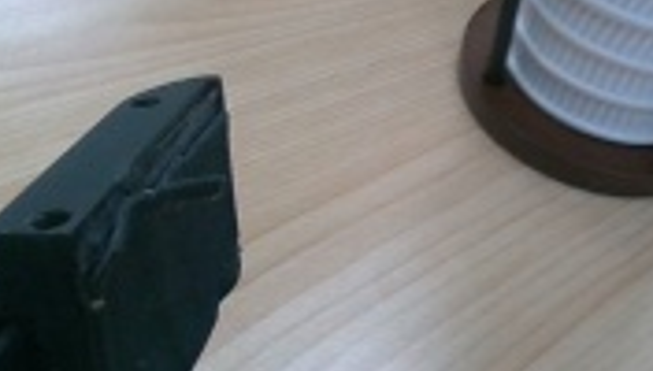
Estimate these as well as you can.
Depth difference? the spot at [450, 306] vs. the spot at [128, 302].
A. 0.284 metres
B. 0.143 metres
B
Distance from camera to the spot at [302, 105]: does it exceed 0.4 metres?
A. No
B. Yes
A
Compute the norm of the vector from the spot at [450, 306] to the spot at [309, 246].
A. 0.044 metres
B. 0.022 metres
A
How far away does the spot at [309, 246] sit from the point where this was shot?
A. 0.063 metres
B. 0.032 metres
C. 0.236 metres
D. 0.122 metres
C
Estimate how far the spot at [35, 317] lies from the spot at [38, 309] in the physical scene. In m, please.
0.001 metres.
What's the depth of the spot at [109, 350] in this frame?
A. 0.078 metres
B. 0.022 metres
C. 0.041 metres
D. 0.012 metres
A
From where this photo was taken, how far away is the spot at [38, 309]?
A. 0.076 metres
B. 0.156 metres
A
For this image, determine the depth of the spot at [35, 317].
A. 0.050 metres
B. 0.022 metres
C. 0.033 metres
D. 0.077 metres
D
